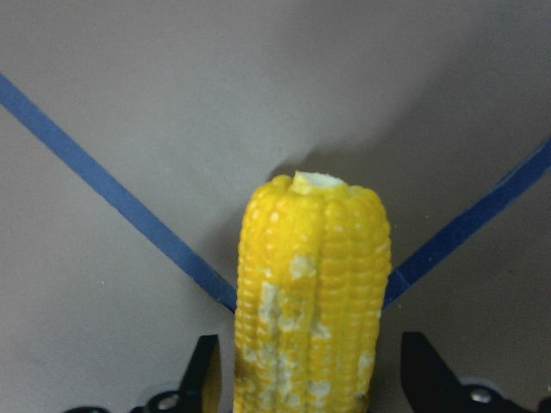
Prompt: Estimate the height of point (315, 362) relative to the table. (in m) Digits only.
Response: 0.048

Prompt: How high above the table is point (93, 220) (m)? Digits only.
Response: 0.000

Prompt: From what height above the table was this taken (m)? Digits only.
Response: 0.156

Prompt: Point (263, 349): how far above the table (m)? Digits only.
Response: 0.045

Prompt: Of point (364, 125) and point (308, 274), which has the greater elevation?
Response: point (308, 274)

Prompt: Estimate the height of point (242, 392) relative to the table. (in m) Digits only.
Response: 0.040

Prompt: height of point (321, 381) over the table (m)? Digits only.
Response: 0.048

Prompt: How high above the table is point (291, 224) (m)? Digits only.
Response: 0.044

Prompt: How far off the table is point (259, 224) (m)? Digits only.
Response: 0.038

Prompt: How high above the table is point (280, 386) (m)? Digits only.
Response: 0.047

